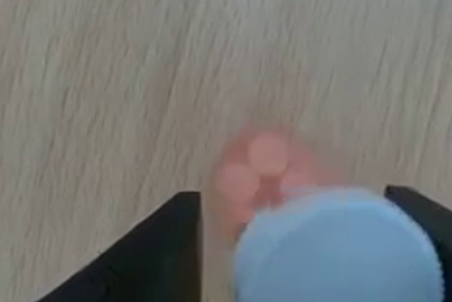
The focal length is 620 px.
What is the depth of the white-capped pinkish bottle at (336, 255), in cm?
7.9
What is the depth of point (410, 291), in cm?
7.8
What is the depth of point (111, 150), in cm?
13.0
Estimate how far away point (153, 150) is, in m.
0.132
